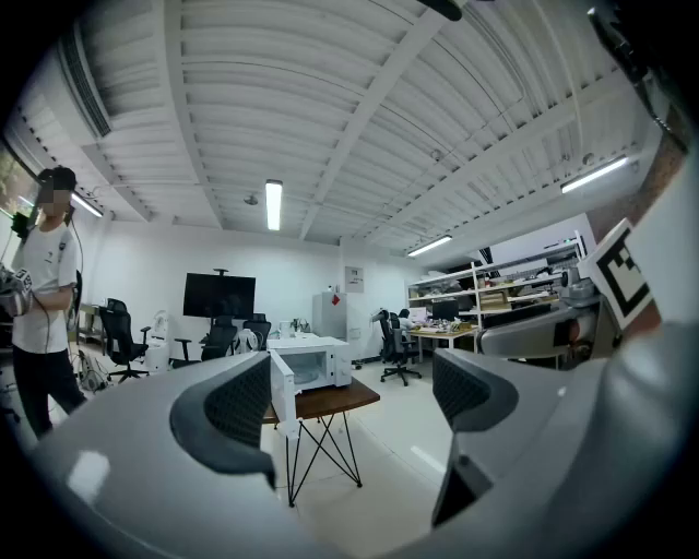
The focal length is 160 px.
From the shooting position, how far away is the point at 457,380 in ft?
0.19

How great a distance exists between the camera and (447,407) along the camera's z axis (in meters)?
0.06

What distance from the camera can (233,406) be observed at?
0.04 metres
